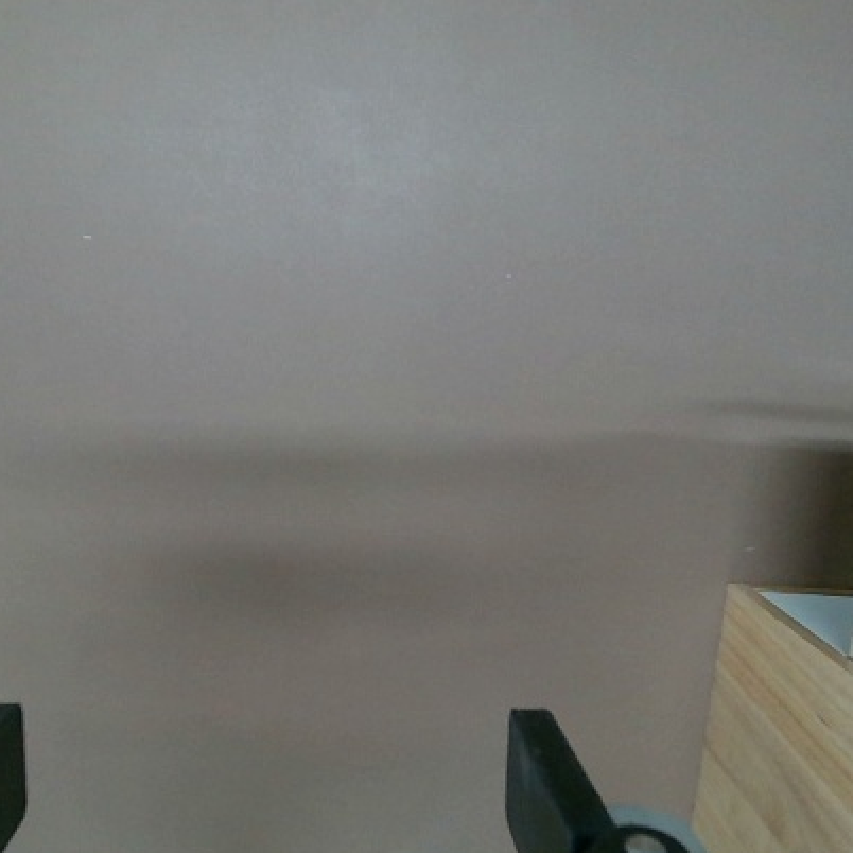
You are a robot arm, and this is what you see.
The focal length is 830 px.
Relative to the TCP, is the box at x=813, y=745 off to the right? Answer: yes
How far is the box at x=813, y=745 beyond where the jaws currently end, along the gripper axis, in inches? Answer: 11.4 inches
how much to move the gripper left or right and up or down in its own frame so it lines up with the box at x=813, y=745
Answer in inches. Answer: right: 11.5 inches and down: 6.0 inches
